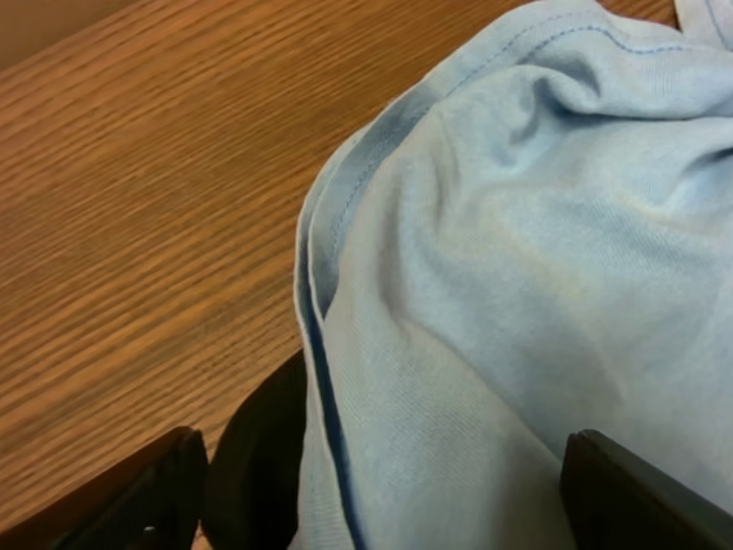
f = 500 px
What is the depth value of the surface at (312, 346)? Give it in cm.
12.1 cm.

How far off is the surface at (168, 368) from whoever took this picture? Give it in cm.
14.8 cm.

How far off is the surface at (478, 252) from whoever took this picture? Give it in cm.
12.2 cm.

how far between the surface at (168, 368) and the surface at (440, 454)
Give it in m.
0.087 m.

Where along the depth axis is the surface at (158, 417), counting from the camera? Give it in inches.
5.6 in.

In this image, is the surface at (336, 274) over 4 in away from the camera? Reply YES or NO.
YES.

